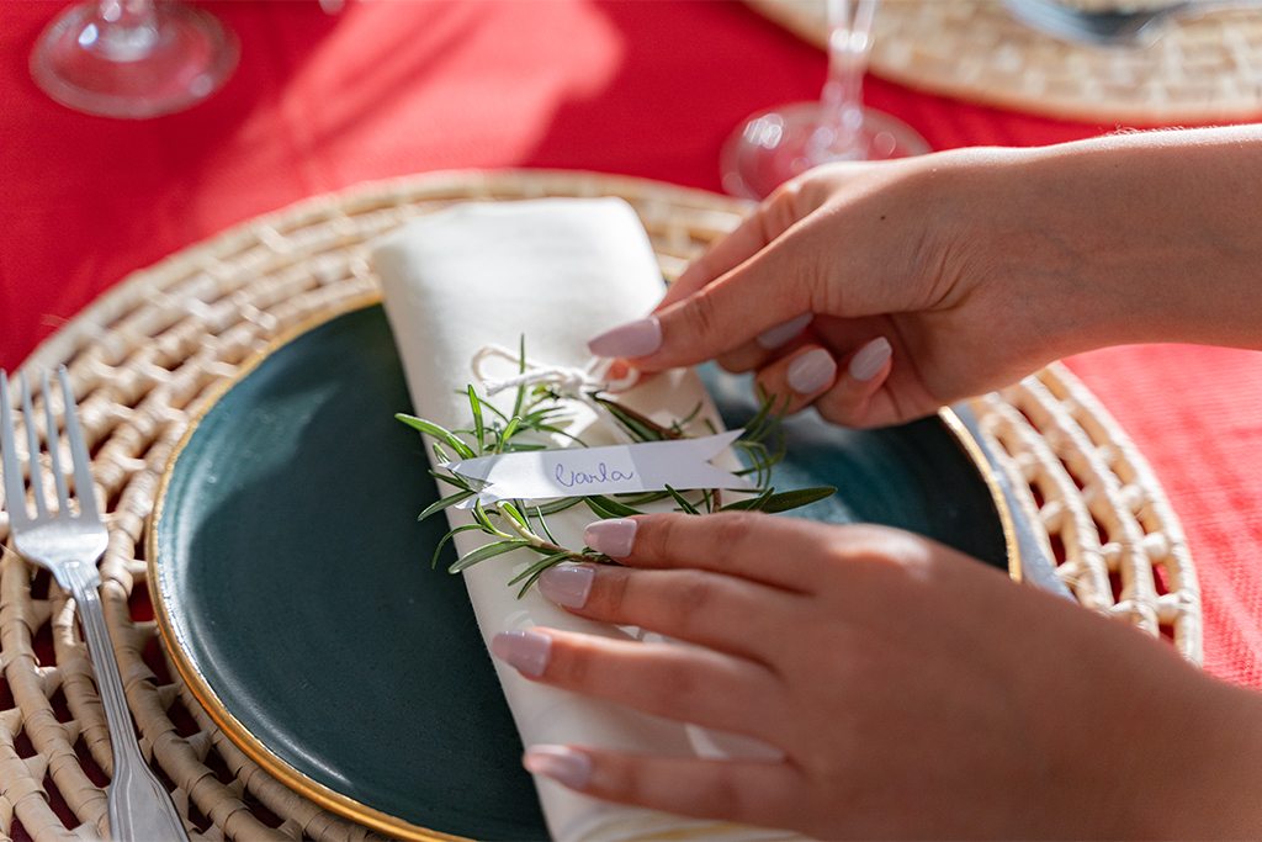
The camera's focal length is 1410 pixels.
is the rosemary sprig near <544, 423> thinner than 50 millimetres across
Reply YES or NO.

NO.

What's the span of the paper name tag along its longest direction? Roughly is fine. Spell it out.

Eighty-seven millimetres.

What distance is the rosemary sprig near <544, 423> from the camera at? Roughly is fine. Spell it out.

Four hundred twenty-two millimetres.

